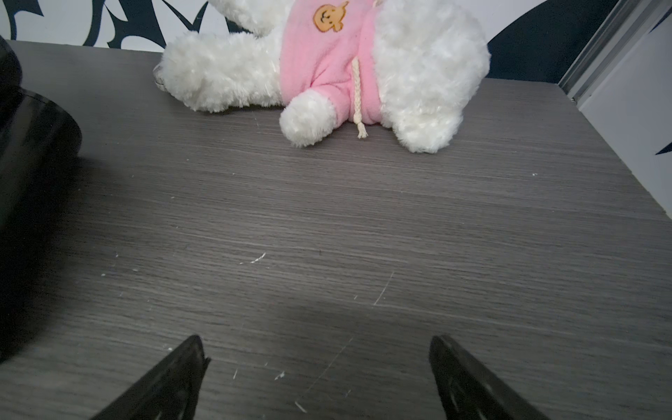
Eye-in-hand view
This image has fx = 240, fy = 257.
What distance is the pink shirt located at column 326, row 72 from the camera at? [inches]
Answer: 8.6
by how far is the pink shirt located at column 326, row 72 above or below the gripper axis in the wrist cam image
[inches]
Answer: 3.9 up
